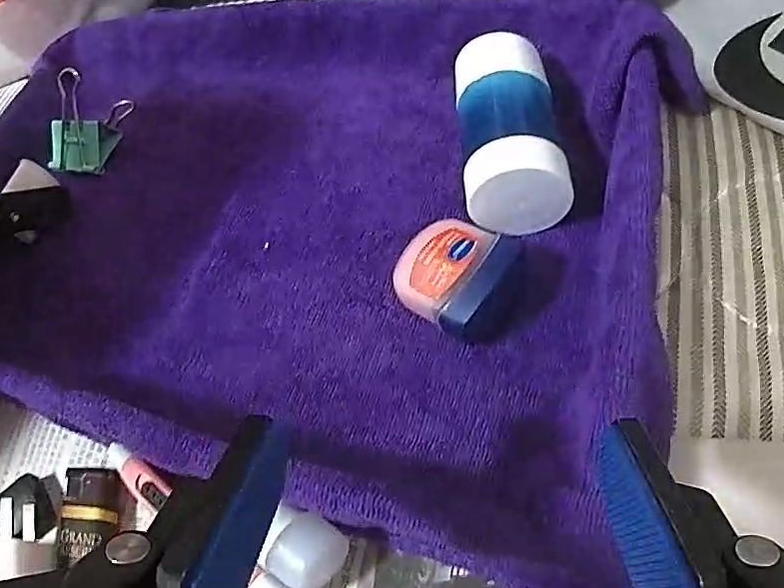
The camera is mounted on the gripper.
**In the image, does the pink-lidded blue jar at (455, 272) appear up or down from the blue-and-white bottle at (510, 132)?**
down

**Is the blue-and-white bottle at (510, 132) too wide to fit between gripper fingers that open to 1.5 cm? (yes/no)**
yes

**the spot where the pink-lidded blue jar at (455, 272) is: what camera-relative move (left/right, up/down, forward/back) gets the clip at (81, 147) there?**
right: 18.9 cm, down: 6.4 cm, back: 8.4 cm

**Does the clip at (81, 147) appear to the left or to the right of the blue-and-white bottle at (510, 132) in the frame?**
left

